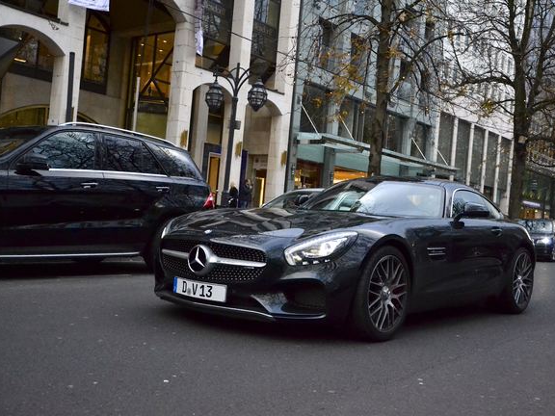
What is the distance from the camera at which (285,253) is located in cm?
478

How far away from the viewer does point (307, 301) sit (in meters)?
4.81

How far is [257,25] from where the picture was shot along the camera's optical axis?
2742cm

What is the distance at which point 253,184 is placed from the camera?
98.9 ft

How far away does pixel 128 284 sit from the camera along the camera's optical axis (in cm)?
753

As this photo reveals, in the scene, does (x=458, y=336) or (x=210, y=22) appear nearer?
(x=458, y=336)

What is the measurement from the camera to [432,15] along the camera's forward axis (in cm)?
1636

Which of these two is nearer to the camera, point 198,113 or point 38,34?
point 38,34

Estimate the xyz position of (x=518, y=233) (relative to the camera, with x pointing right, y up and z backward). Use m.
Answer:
(2.68, -0.28, -7.31)

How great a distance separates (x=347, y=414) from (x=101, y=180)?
17.3 ft

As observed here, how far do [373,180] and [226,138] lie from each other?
2053cm

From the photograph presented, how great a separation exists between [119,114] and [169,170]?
21.0 meters

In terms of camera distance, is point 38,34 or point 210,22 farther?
point 210,22

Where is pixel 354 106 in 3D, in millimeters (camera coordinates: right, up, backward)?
(3910, 5187, -33675)

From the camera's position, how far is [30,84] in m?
24.5

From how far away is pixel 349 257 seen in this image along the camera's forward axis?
15.9 ft

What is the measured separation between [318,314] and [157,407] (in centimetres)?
180

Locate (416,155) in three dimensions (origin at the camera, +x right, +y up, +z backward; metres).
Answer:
(8.45, 3.19, -40.00)

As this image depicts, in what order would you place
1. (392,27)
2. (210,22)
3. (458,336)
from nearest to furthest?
(458,336)
(392,27)
(210,22)

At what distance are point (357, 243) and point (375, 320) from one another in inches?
26.0

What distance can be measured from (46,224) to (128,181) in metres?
1.20

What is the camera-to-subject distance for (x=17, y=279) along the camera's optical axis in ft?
24.3

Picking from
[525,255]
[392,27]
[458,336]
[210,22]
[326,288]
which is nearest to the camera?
[326,288]
